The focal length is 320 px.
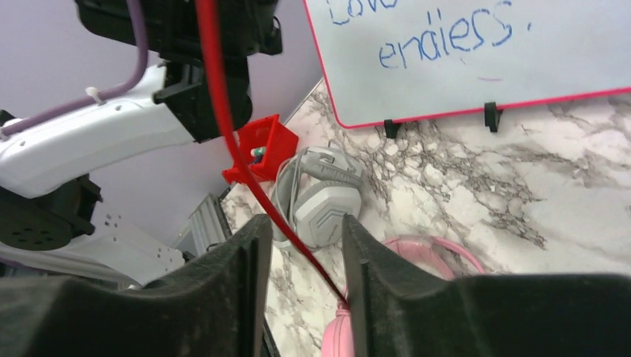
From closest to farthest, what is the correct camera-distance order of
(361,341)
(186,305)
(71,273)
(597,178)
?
(186,305) < (361,341) < (597,178) < (71,273)

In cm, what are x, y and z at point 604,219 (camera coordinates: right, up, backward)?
(29.5, -4.0, -32.7)

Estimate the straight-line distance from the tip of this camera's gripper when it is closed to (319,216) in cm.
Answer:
31.4

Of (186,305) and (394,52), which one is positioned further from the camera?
(394,52)

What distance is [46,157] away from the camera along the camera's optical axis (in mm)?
282

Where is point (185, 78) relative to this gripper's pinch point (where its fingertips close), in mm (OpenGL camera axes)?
(-102, 102, -112)

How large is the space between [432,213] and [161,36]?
14.88 inches

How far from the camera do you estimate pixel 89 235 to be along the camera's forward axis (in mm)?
374

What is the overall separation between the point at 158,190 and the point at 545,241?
76.3 centimetres

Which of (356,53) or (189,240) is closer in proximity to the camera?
(356,53)

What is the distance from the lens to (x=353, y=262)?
95 millimetres

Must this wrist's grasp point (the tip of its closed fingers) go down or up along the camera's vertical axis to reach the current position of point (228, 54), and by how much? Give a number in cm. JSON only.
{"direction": "up", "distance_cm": 11.4}

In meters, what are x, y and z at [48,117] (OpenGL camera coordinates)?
(-0.242, 0.057, -0.288)

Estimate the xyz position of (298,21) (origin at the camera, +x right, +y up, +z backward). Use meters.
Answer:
(-0.040, 0.344, -0.697)

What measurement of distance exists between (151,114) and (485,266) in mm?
387

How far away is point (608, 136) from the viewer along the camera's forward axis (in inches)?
13.92

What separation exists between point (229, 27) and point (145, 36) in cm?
6.0

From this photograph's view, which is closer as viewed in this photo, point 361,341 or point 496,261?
point 361,341

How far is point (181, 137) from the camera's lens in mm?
288

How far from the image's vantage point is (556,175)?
0.370 m

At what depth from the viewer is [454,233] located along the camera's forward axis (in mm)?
417

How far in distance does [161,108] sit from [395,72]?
0.349 m

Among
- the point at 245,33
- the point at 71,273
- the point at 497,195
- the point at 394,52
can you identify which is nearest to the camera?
the point at 245,33

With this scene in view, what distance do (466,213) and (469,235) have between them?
29mm

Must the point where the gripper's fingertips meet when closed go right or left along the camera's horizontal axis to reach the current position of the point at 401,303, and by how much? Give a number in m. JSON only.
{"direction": "right", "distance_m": 0.016}

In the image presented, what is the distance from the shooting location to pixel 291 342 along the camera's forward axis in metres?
0.505

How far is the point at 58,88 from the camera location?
57.7 cm
